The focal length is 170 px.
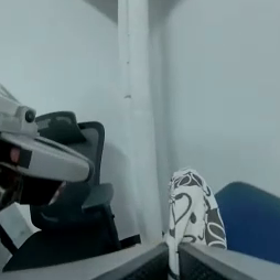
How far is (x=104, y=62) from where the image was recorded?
3.745ft

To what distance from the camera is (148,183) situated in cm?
73.6

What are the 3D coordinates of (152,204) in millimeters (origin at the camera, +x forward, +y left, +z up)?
(758, -55, -308)

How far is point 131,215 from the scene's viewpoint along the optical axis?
1299mm

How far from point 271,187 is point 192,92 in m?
0.499

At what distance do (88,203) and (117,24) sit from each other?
48.00 inches

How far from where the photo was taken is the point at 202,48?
60.1cm

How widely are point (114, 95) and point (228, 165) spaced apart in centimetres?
91.6

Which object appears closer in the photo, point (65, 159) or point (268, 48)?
point (65, 159)

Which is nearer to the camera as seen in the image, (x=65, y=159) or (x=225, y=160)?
(x=65, y=159)

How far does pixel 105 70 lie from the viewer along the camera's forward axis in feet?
3.767

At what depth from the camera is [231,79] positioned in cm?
48.8

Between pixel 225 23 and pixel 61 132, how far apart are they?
35.75 inches

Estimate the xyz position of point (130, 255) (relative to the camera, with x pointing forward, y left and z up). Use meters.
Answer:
(0.078, 0.007, -0.061)

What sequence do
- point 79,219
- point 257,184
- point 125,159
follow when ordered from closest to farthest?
point 257,184, point 79,219, point 125,159

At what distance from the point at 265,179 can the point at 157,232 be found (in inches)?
24.18

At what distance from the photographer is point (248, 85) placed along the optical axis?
0.425 metres

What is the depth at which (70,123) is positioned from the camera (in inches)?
35.20

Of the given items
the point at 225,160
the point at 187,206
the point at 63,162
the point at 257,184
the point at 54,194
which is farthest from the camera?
the point at 225,160

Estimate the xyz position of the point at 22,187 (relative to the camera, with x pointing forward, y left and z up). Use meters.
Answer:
(0.201, 0.159, -0.057)

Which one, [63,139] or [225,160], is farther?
[63,139]

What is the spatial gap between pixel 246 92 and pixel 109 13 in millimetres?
1173

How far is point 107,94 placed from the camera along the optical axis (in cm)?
117.0
